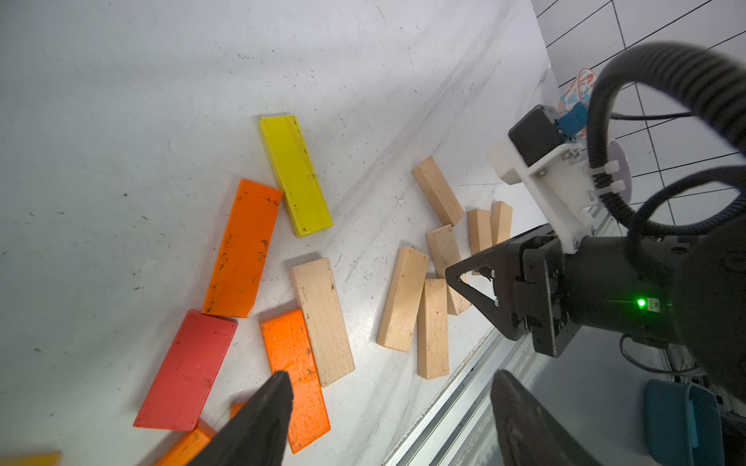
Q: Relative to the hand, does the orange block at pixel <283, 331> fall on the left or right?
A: left
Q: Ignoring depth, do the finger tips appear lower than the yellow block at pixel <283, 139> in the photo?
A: yes
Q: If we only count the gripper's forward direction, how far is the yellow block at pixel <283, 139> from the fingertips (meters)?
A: 0.150 m
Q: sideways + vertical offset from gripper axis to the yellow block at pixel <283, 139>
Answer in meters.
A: 0.079 m to the left; 0.057 m up
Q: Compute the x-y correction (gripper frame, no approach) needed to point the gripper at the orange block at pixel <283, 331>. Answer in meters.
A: 0.073 m to the left; 0.055 m down
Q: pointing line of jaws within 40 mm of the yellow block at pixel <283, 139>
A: no
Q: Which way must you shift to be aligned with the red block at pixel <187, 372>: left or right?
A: left
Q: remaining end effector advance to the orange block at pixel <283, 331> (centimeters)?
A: 7.6 cm
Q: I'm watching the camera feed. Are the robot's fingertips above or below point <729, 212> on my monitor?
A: below
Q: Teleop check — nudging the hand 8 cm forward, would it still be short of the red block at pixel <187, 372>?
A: no
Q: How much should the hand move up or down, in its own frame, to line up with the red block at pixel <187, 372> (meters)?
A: 0.053 m down
